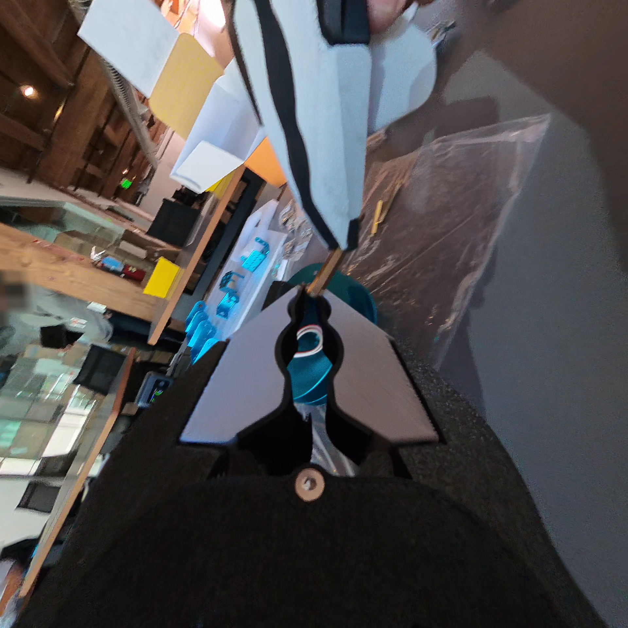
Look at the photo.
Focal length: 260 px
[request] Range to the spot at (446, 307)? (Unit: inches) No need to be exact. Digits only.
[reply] 7
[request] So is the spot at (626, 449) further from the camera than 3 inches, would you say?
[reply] yes
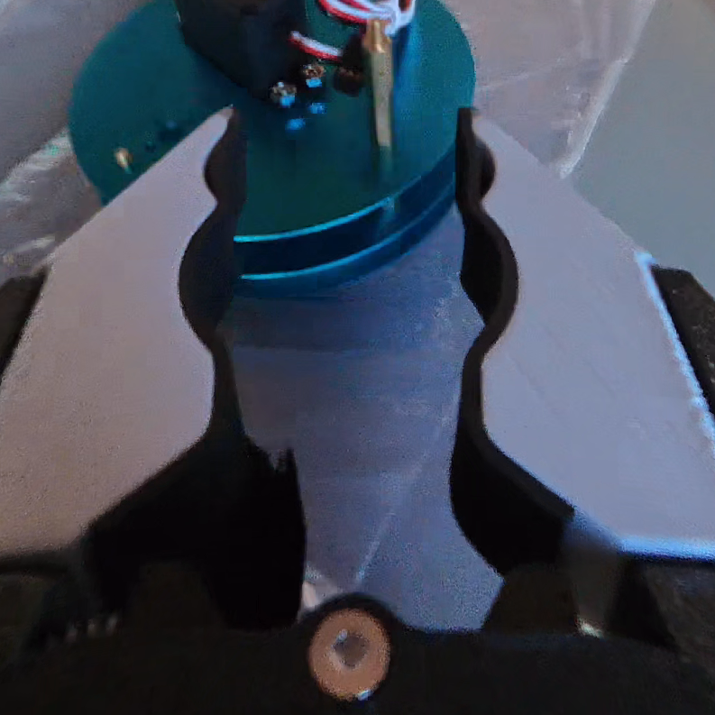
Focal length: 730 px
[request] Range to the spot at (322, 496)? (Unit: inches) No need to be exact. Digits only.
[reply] 8
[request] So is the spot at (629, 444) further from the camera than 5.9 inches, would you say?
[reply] no
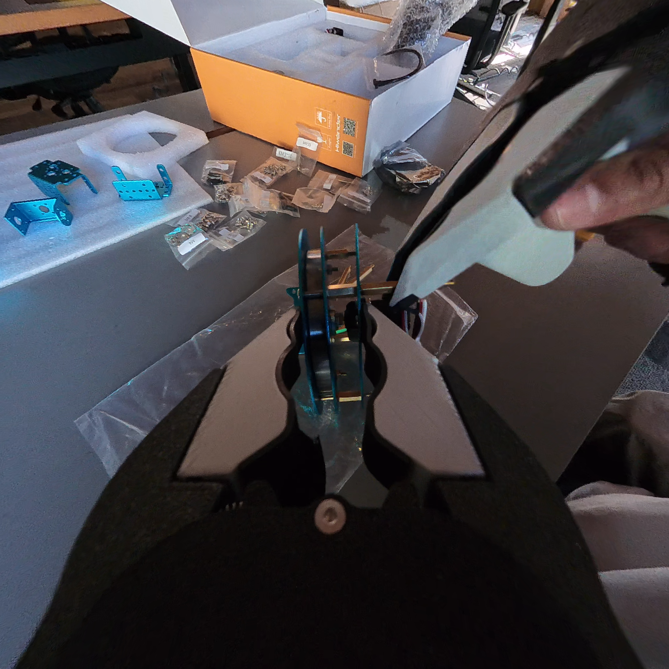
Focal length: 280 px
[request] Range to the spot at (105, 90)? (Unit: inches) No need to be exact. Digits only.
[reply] 82
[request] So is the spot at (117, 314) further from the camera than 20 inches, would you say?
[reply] no
